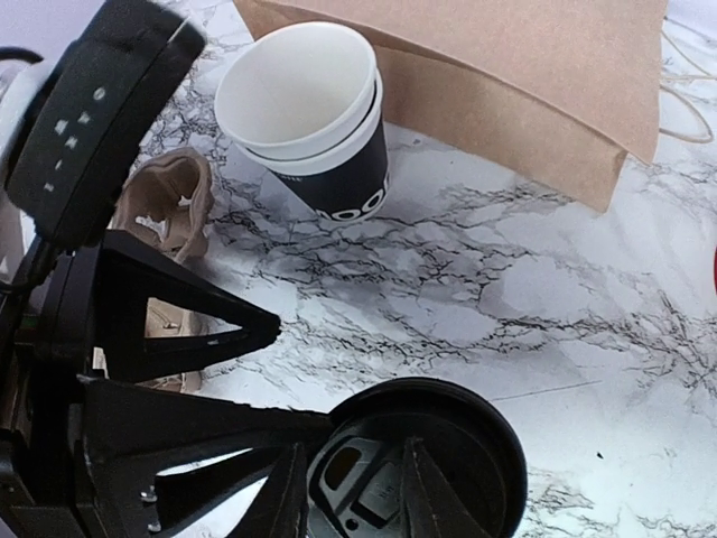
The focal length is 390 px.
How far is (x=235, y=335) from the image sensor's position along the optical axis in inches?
6.17

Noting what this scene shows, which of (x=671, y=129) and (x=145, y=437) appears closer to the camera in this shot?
(x=145, y=437)

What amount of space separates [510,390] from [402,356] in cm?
7.5

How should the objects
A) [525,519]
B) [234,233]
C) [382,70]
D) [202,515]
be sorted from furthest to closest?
1. [234,233]
2. [382,70]
3. [525,519]
4. [202,515]

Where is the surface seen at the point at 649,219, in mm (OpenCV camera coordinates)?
(227, -35, 230)

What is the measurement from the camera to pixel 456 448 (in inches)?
4.37

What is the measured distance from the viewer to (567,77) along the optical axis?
18.2cm

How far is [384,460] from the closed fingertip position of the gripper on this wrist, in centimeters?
2.8

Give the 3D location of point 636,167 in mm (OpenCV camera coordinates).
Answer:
(230, -78, 243)

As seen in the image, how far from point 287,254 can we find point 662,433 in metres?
0.308

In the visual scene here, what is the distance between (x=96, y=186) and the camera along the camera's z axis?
61 mm

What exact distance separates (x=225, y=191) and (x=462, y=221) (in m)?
0.201

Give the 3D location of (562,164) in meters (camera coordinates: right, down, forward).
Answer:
(0.153, -0.073, 0.242)

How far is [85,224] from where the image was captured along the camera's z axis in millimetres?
63

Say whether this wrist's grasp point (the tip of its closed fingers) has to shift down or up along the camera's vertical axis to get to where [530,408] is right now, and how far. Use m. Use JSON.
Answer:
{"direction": "down", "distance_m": 0.040}

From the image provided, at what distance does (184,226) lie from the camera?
325mm

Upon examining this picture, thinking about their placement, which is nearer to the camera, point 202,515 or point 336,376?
point 202,515

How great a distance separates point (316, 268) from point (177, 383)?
13.7cm

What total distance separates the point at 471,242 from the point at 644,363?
154 millimetres

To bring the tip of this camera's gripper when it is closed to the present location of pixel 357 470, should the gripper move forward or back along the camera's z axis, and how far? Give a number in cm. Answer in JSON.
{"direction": "forward", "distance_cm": 2.5}

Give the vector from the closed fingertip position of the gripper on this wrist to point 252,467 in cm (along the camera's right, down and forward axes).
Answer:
(-3.2, 1.3, 1.6)

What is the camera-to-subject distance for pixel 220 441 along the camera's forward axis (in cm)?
8.4

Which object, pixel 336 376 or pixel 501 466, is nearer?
pixel 501 466

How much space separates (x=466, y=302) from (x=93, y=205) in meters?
0.230

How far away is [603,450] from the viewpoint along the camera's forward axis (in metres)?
0.197

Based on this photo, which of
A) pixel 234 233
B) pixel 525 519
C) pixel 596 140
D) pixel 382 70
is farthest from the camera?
pixel 234 233

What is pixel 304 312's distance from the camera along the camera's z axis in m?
0.275
